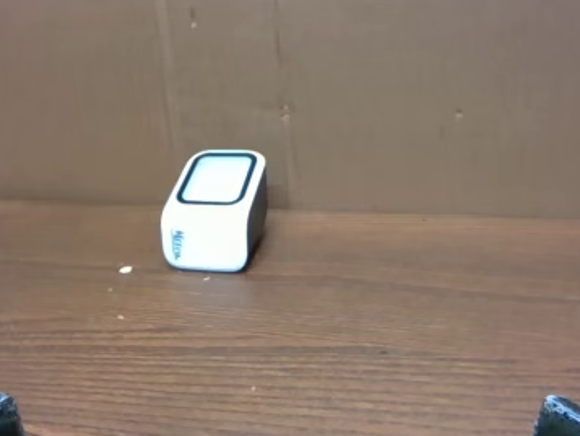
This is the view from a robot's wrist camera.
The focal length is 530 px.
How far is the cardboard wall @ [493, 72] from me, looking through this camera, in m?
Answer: ~0.562 m
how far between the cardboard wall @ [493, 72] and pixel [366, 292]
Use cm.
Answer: ~27.5 cm
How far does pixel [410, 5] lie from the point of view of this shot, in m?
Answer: ~0.555 m
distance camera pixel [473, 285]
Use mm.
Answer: ~481 mm
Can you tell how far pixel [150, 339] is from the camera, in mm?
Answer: ~433 mm
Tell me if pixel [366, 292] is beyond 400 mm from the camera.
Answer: yep
